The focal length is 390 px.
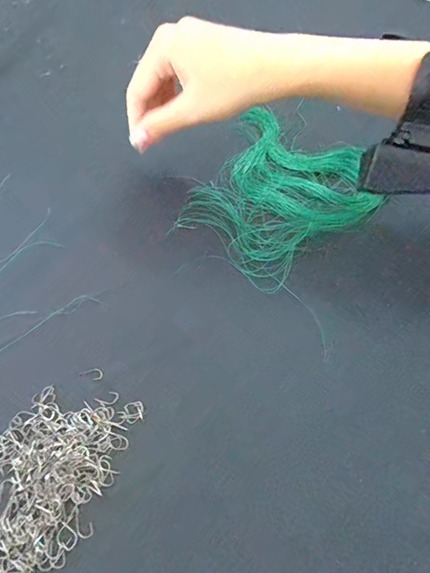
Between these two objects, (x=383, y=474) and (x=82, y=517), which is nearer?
(x=82, y=517)

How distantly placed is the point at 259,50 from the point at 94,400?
23.5 centimetres

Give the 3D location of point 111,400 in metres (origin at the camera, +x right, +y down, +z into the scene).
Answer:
(-0.061, 0.067, 0.229)

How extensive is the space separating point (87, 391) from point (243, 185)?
20.4cm

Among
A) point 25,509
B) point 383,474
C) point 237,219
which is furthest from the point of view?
point 383,474

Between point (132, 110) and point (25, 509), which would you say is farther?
point (132, 110)

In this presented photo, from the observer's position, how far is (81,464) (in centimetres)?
20.7

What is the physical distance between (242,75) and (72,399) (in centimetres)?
22.0

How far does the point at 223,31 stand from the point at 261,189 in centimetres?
11.7

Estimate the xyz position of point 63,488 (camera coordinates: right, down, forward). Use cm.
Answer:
(-7.9, 10.5, 20.1)

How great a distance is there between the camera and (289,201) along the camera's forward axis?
31.7cm

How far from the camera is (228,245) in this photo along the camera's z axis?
0.972ft

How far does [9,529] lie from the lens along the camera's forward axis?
7.50 inches

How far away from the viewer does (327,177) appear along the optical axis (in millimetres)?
335

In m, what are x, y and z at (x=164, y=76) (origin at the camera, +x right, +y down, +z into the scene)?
(-0.034, -0.139, 0.255)

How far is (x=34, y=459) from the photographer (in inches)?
8.19

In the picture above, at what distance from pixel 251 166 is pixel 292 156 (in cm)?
4.0

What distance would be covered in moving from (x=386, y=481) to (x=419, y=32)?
22.73 inches

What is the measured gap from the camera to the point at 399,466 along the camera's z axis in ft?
1.155

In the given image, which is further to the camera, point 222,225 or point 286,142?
point 286,142

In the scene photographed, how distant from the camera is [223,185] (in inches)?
12.88

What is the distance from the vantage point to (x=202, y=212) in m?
0.313

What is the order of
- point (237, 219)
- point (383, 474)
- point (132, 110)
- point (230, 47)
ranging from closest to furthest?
point (230, 47) < point (132, 110) < point (237, 219) < point (383, 474)
